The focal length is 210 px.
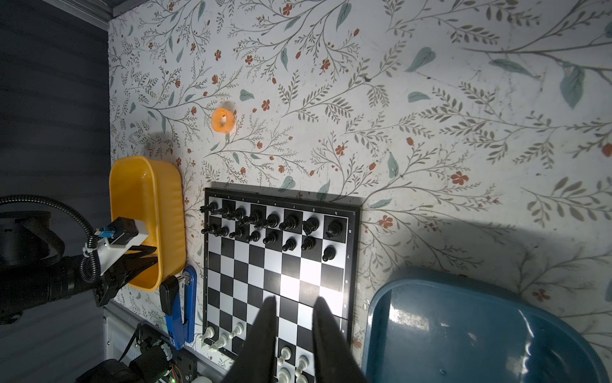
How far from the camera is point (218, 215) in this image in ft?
1.260

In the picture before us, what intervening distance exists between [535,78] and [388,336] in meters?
0.306

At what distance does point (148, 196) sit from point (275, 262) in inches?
14.63

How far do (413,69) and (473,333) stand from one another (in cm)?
28.4

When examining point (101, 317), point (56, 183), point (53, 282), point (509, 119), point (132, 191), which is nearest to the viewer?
point (509, 119)

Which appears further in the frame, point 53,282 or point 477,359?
point 53,282

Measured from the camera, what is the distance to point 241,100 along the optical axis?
0.369m

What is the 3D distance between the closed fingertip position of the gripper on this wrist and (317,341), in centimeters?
2.6

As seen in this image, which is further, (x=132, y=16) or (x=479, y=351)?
(x=132, y=16)

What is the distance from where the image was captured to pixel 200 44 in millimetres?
407

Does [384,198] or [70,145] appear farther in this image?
[70,145]

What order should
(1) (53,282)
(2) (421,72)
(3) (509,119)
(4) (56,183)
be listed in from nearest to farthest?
1. (3) (509,119)
2. (2) (421,72)
3. (1) (53,282)
4. (4) (56,183)

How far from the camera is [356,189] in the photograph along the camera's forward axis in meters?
0.288

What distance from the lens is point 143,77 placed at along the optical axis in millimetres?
493

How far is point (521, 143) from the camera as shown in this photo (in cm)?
21.2

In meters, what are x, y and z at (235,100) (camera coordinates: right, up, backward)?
(-0.106, 0.142, -0.375)

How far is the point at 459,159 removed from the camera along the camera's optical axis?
0.235 meters

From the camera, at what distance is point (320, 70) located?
0.303 meters

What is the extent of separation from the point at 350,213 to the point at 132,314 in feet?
2.123

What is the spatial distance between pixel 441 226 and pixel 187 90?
479 millimetres

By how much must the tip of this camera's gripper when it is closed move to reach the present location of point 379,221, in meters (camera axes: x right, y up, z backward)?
(0.109, 0.008, -0.182)

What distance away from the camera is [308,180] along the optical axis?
31.9 centimetres

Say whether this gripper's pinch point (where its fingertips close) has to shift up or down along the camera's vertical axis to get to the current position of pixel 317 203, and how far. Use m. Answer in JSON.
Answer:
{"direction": "up", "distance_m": 0.029}

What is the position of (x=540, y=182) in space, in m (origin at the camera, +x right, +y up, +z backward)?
(0.238, 0.004, -0.208)

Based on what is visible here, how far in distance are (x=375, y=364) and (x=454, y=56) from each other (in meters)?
0.356

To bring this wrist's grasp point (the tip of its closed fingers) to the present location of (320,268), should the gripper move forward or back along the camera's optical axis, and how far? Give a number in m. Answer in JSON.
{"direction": "forward", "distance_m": 0.205}

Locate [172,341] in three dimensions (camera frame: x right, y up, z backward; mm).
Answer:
(-247, -291, -430)
